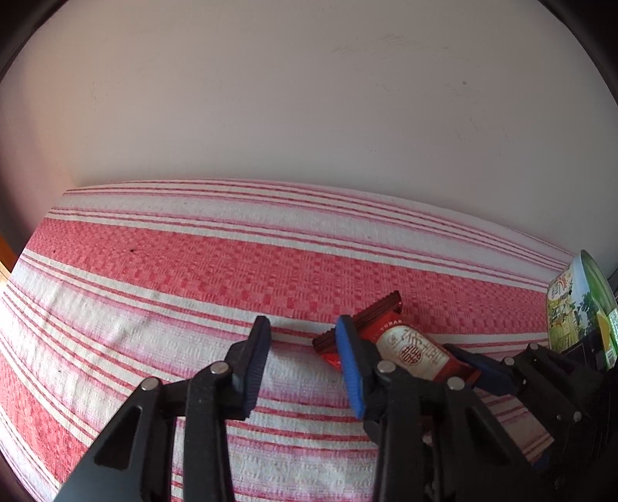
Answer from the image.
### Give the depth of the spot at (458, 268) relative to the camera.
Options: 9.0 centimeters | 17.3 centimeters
17.3 centimeters

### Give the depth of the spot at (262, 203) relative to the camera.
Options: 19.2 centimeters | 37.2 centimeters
19.2 centimeters

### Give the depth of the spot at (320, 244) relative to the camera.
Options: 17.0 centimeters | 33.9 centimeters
17.0 centimeters

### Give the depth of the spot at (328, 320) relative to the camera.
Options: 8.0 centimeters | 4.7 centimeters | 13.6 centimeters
13.6 centimeters

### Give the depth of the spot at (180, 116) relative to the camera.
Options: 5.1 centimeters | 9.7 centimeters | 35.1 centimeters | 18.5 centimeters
18.5 centimeters

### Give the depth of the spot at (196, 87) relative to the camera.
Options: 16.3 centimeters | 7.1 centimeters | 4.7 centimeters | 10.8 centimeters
16.3 centimeters

